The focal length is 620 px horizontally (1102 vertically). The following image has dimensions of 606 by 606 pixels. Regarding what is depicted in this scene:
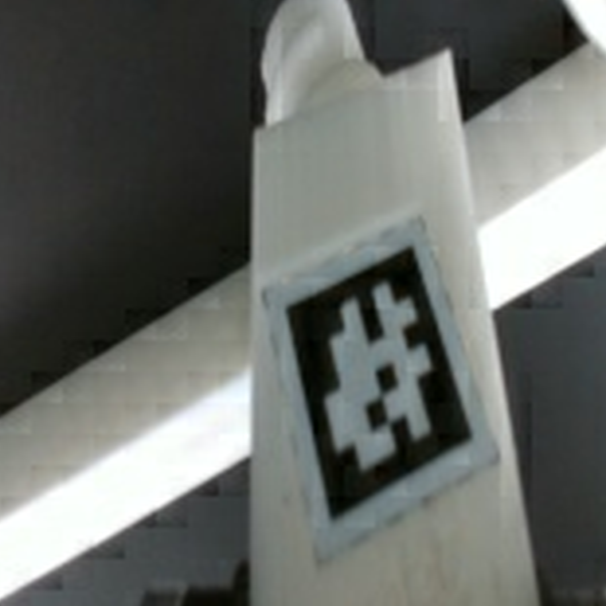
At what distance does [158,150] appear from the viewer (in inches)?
7.66

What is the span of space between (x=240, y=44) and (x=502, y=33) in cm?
7.9

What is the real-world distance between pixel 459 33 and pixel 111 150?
108mm

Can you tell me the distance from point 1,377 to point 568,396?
215 millimetres

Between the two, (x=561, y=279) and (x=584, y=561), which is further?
(x=584, y=561)

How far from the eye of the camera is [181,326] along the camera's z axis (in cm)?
21.0

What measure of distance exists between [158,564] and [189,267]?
0.305ft

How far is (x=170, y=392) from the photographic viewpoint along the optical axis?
0.651 feet

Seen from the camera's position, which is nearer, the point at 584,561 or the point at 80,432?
the point at 80,432

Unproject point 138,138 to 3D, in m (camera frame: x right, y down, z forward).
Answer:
(-0.050, -0.028, 0.193)

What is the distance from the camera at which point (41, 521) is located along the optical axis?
20.6cm

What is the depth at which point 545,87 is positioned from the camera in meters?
0.19

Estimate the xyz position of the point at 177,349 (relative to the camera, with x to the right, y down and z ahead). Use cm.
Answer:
(-4.1, 0.9, 20.5)

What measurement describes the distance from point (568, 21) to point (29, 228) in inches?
6.78

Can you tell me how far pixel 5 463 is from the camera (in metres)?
0.22

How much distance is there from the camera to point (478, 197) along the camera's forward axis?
0.588 feet

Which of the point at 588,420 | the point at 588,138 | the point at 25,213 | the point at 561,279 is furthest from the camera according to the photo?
the point at 588,420

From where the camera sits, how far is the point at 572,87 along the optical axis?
0.18 m

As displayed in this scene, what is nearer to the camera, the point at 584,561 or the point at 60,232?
the point at 60,232

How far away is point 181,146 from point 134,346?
0.05m

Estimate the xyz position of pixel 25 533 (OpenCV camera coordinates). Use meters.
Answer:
(-0.089, 0.042, 0.208)

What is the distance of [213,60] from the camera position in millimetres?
184

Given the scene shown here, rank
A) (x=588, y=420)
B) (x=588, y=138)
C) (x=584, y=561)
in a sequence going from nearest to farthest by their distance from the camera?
(x=588, y=138)
(x=588, y=420)
(x=584, y=561)
